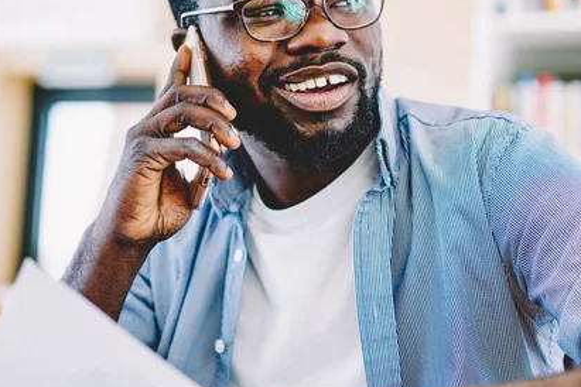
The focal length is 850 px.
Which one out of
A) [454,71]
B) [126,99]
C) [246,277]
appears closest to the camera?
[246,277]

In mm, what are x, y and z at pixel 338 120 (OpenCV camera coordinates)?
(68, -102, 1189)

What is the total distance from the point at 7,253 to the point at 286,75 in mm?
3858

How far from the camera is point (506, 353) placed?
3.30ft

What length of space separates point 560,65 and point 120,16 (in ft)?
7.38

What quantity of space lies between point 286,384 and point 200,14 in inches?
22.9

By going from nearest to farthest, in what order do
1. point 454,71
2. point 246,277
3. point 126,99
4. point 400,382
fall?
point 400,382
point 246,277
point 454,71
point 126,99

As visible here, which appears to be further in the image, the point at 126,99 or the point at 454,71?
the point at 126,99

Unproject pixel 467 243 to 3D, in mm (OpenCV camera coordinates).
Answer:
(218, 62, 1045)

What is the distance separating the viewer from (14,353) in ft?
2.15

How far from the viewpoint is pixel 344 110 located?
1.19 meters

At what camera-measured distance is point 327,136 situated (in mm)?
1195

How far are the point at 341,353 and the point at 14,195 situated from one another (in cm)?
396

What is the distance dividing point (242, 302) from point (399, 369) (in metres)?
0.28

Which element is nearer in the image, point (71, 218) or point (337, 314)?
point (337, 314)

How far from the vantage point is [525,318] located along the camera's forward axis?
1.03 metres

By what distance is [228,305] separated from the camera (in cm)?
120

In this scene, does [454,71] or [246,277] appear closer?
[246,277]

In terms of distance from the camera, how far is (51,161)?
4.73 m

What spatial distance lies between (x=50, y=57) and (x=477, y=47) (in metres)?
2.64

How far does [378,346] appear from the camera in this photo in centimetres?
104

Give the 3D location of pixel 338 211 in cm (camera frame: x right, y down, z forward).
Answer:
(7, 3, 122)

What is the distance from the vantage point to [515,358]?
1004 millimetres
